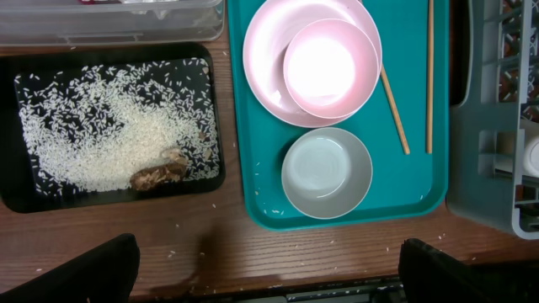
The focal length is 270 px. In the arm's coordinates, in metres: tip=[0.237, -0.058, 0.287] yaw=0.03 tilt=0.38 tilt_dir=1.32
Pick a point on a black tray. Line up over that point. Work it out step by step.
Black tray: pixel (23, 199)
Going straight down, the gripper lands at: (247, 157)
Error right in the picture ≈ -0.298 m
Error up in the picture ≈ -0.056 m
Picture right, in the arm's axes = (cos(yaw), sin(yaw)) = (cos(0.03), sin(0.03)) = (1.000, 0.030)
Picture up, in the arm's axes = (-sin(yaw), cos(yaw)) = (-0.030, 1.000)
Move = error right × picture right + error up × picture up = -0.298 × (1.000, 0.030) + (-0.056) × (-0.030, 1.000) = (-0.296, -0.065) m
Target = tip + move = (0.237, -0.058) + (-0.296, -0.065) = (-0.059, -0.123) m
Length of the move = √((-0.296)² + (-0.065)²) = 0.303 m
Lined up to begin with (within 0.02 m)? 0.303 ≥ 0.02, so no
